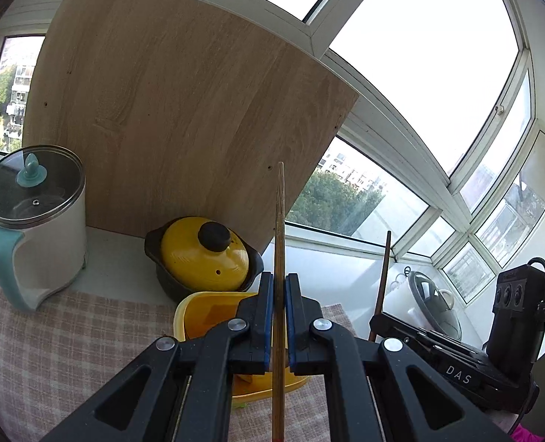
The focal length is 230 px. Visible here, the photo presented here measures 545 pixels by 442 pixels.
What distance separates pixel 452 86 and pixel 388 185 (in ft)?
1.48

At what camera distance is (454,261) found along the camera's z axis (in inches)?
51.91

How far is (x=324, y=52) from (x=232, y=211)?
34.4cm

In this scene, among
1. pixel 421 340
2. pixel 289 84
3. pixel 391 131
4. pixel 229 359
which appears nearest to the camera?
pixel 229 359

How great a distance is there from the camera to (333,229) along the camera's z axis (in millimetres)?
769

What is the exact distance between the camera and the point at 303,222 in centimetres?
69.4

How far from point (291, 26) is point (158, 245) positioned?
1.328ft

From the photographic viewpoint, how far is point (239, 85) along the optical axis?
0.972 ft

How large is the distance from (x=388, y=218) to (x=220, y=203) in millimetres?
710

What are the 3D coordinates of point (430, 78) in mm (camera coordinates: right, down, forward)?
(468, -428, 462)

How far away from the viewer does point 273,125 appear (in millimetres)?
354

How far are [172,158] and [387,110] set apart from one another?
507 millimetres

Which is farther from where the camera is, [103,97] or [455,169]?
[455,169]

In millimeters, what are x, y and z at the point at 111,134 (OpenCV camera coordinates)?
(-242, -130, 264)

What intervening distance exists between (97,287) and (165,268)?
0.427 ft

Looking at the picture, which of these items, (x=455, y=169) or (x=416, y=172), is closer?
(x=416, y=172)

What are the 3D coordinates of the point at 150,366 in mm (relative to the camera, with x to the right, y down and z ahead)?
(-39, 46, 54)

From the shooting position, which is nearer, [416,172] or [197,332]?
[197,332]

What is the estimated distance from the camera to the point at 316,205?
26.13 inches

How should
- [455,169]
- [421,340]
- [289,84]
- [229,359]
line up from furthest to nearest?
[455,169]
[289,84]
[421,340]
[229,359]

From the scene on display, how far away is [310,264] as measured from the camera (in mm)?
619

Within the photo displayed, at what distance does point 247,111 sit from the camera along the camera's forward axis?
325mm

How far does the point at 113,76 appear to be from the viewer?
0.21 meters
